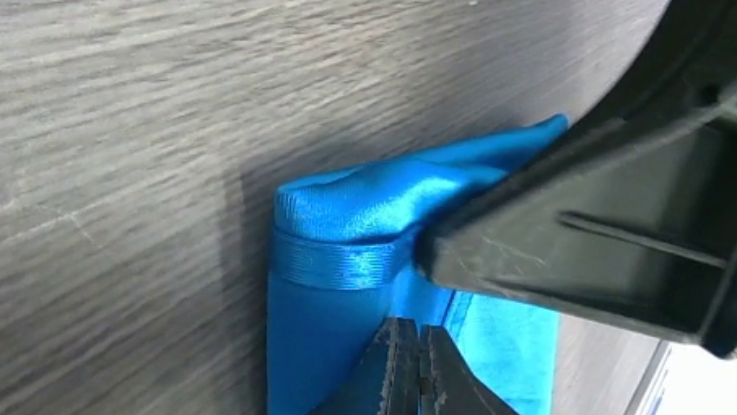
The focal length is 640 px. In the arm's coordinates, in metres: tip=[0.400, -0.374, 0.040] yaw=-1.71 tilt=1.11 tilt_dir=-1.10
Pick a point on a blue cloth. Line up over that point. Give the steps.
Blue cloth: pixel (342, 275)
Going straight down, the gripper lands at: (337, 312)
Offset right in the image: about -0.019 m
Offset up in the image: about 0.020 m
Image right, in the arm's axes = (cos(yaw), sin(yaw)) = (cos(-1.71), sin(-1.71)) = (-0.139, -0.990)
Image up, in the arm's axes = (-sin(yaw), cos(yaw)) = (0.990, -0.139)
Move = offset right * image right + offset up * image up = -0.019 * (-0.139, -0.990) + 0.020 * (0.990, -0.139) = (0.022, 0.016) m
New position = tip + move = (0.400, -0.374) + (0.022, 0.016) = (0.422, -0.358) m
Distance to move = sqrt(0.022^2 + 0.016^2) = 0.027 m
Already lined up (within 0.02 m)? 0.027 >= 0.02, so no
